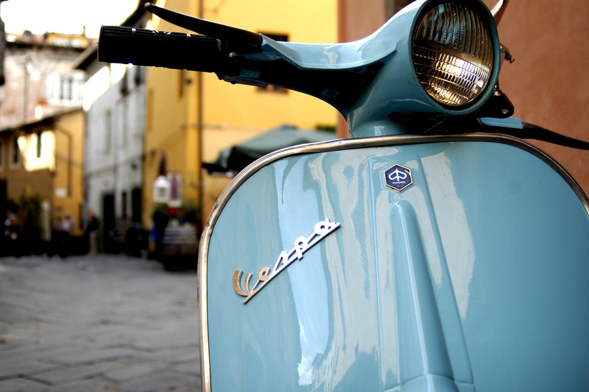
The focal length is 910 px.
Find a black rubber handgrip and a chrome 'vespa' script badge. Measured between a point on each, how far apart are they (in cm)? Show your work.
Black rubber handgrip: pixel (159, 49), depth ≈ 94.1 cm
Chrome 'vespa' script badge: pixel (281, 261), depth ≈ 93.4 cm
Difference across the image ≈ 25.3 cm
Depth difference = 94.1 - 93.4 = 0.7 cm
Distance = sqrt(difference across the image^2 + depth difference^2) = sqrt(25.3^2 + 0.7^2) = 25.3 cm
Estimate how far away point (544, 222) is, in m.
0.938
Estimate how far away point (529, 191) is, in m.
0.941
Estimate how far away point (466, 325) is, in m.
0.917
